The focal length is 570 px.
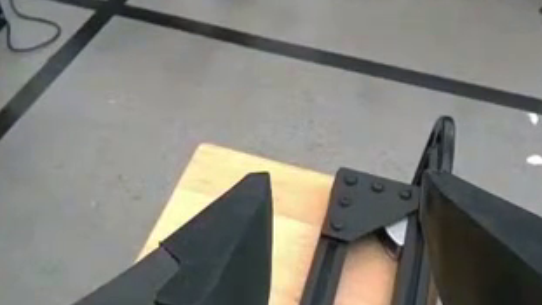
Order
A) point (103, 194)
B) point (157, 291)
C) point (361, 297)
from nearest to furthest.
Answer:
point (157, 291) < point (361, 297) < point (103, 194)

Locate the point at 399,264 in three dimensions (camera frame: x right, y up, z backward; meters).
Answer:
(0.084, -0.072, -0.370)

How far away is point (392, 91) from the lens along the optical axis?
1.701m

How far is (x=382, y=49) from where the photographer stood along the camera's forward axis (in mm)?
1830

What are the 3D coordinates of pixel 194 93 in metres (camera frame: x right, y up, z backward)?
(-0.226, 0.177, -1.677)

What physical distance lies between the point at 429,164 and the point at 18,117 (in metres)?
1.458

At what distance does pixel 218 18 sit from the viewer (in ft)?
6.284

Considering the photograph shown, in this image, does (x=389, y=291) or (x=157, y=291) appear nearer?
(x=157, y=291)

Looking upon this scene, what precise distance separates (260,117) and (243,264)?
5.062 feet

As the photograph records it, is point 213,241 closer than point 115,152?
Yes

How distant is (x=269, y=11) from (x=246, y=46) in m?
0.206

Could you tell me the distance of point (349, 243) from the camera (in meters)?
0.374

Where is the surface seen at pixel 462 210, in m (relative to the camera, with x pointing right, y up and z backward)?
(0.029, -0.009, -0.085)

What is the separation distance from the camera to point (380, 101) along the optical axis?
5.484 feet

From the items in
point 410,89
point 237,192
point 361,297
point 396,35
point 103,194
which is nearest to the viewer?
point 237,192

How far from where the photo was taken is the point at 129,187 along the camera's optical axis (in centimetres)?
145.6

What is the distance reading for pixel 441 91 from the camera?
1705mm

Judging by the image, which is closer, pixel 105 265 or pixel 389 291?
pixel 389 291

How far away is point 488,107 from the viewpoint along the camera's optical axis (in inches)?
65.73

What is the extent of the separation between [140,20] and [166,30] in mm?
113

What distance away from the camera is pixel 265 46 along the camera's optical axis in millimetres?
1831

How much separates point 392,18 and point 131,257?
119.5 cm

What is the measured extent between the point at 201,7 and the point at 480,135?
40.17 inches
